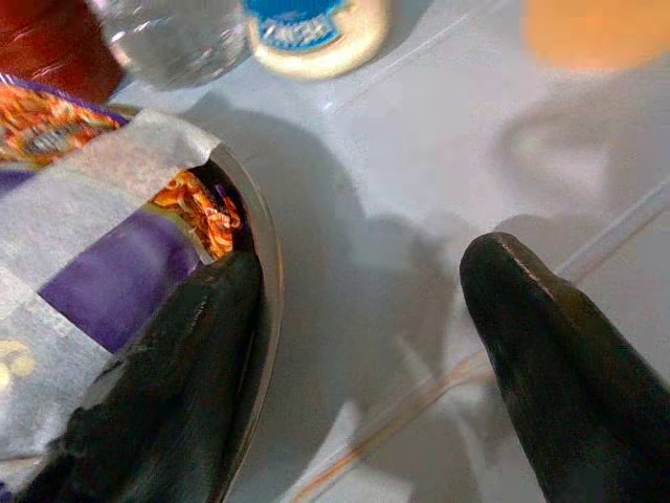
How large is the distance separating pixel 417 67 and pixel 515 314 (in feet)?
0.395

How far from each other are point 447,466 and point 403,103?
12.1 centimetres

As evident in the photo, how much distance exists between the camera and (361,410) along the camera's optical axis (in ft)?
0.347

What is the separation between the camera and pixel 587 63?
0.144m

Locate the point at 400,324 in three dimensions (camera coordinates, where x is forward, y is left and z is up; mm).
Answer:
(115, -18, -21)

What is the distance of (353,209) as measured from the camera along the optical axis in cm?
14.2

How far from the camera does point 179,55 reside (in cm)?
18.1

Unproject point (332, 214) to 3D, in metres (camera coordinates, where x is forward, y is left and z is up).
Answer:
(0.143, 0.001, 0.011)

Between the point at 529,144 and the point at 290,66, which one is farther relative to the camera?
the point at 290,66

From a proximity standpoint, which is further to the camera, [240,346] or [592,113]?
[592,113]

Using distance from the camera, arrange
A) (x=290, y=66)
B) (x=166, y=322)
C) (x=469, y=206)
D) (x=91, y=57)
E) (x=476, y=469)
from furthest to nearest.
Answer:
1. (x=91, y=57)
2. (x=290, y=66)
3. (x=469, y=206)
4. (x=476, y=469)
5. (x=166, y=322)

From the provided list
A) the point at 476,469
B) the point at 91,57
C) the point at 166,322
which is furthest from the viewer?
the point at 91,57

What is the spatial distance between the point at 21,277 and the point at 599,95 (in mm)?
173

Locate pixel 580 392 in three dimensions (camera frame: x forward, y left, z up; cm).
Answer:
(6.4, -3.7, -2.2)

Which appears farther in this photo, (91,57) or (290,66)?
(91,57)

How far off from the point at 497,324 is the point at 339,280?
0.052 metres

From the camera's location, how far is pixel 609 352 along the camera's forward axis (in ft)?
0.202

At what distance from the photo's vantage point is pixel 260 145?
0.561 ft

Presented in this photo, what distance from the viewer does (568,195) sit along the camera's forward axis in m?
0.123

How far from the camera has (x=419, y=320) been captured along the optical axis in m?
0.114

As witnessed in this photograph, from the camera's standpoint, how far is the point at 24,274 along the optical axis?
98 millimetres

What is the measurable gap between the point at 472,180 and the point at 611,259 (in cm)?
4.5

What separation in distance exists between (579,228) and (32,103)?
16.8 cm
